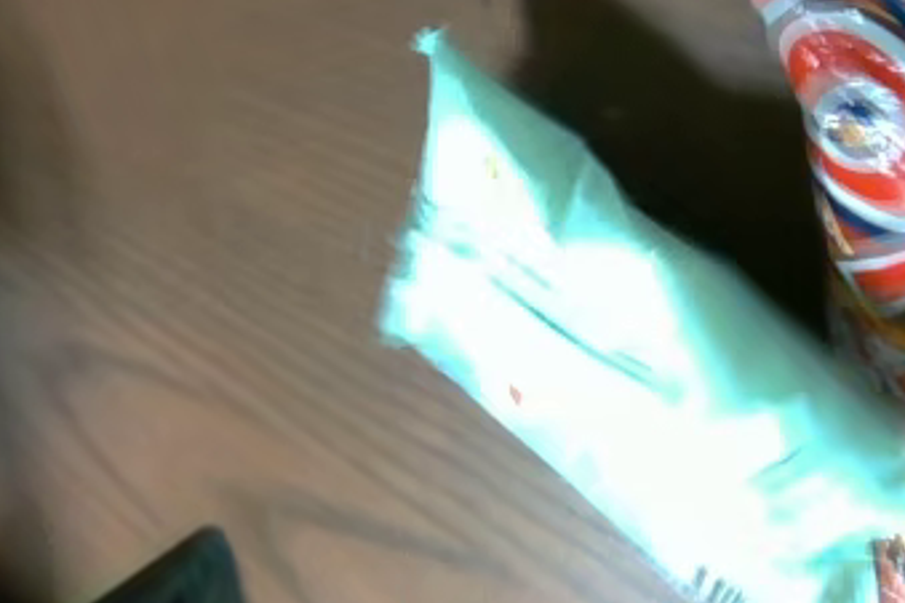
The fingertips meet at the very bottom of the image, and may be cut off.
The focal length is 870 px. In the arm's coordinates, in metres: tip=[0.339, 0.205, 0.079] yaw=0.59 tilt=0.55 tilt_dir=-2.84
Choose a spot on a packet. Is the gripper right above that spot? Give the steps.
Packet: at (604, 337)
Going straight down, the gripper lands at: (718, 421)
Gap right in the image ≈ -0.021 m
Gap up in the image ≈ 0.009 m
Image right, in the arm's axes = (cos(yaw), sin(yaw)) = (cos(0.59), sin(0.59)) = (0.831, 0.556)
Image up, in the arm's axes = (-sin(yaw), cos(yaw)) = (-0.556, 0.831)
Move = gap right · image right + gap up · image up = -0.021 · (0.831, 0.556) + 0.009 · (-0.556, 0.831) = (-0.022, -0.004) m
Goal = tip + move = (0.339, 0.205) + (-0.022, -0.004) = (0.317, 0.201) m
Distance to move = √((-0.022)² + (-0.004)²) = 0.022 m
Lined up (within 0.02 m)? 0.022 ≥ 0.02, so no
